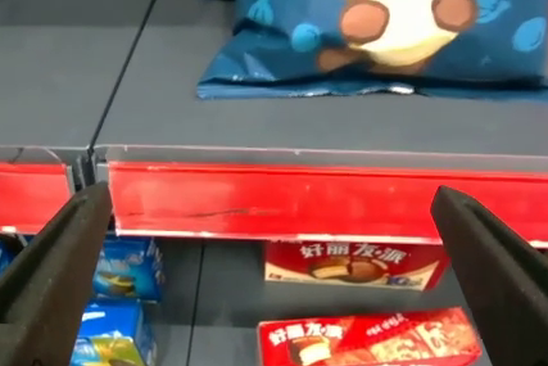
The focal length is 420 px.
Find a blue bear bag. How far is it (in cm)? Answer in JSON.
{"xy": [442, 37], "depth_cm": 21.3}
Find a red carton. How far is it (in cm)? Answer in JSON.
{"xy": [347, 357], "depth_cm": 46.4}
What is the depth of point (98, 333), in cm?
46.2
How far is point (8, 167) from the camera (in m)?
0.222
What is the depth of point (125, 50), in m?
0.280
